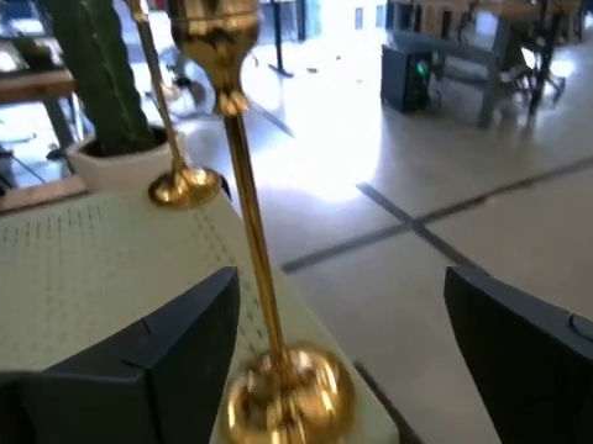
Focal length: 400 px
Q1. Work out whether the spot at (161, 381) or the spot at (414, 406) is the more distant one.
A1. The spot at (414, 406).

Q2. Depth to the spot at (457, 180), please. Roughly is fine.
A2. Approx. 2.4 m.

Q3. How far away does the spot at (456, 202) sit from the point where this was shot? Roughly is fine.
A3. Approx. 2.2 m.

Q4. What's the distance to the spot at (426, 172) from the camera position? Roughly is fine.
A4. Approx. 2.5 m.

